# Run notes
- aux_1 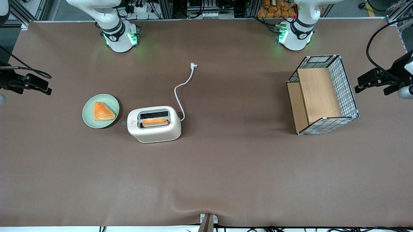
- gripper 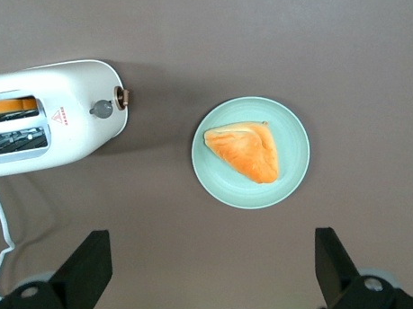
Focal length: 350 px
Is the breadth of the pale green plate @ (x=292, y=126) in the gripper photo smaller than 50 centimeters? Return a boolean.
true
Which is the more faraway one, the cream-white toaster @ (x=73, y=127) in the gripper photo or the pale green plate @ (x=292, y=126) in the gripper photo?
the pale green plate
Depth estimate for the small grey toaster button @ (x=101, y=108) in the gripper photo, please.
44.4 centimeters
